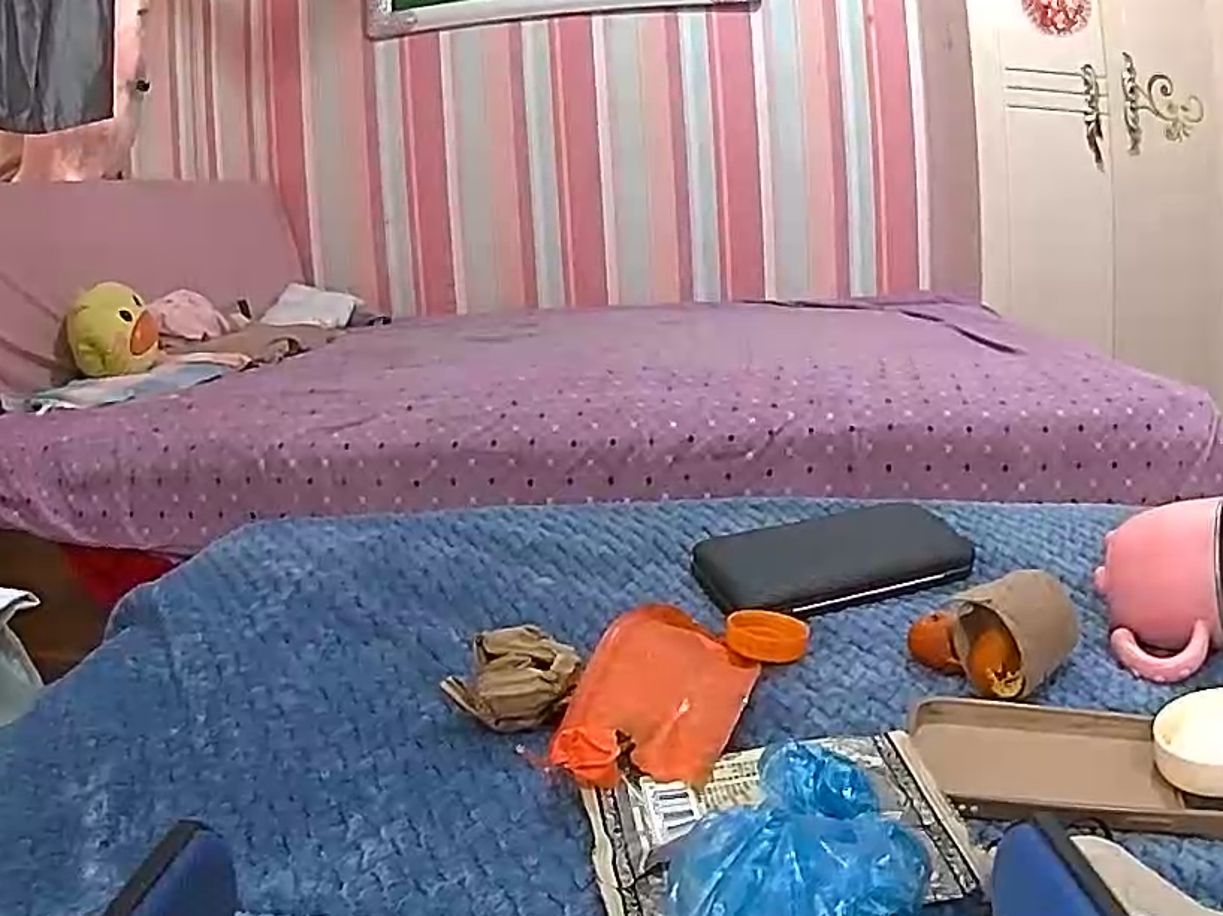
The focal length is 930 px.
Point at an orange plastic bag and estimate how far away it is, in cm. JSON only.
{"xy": [664, 697], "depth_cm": 35.9}
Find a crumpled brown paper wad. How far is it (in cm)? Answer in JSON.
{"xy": [521, 673], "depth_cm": 37.3}
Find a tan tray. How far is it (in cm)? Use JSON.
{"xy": [1042, 765], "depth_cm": 32.6}
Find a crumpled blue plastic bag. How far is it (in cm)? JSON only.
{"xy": [794, 889], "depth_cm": 20.9}
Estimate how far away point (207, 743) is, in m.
0.371
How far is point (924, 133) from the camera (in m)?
2.674
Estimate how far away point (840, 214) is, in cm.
280.8
